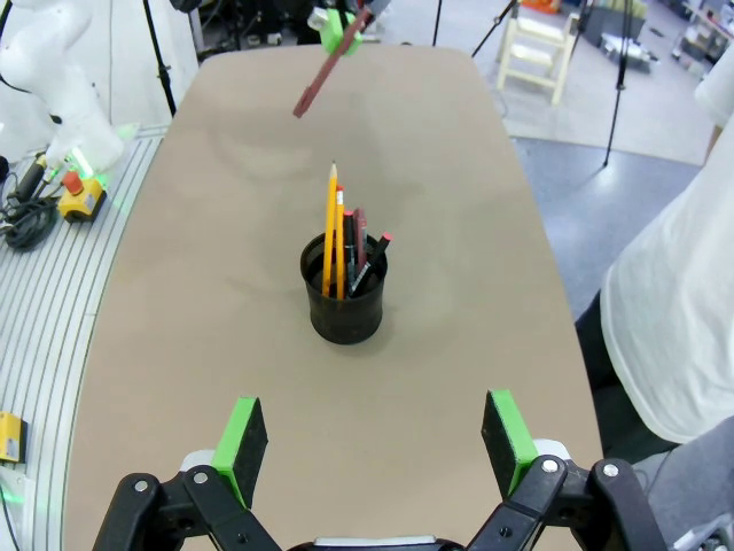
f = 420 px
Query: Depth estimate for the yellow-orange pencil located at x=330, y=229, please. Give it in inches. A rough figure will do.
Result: 16 in
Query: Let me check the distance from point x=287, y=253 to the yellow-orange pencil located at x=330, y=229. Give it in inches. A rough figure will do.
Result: 5 in
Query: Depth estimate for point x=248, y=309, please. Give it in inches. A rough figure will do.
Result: 19 in
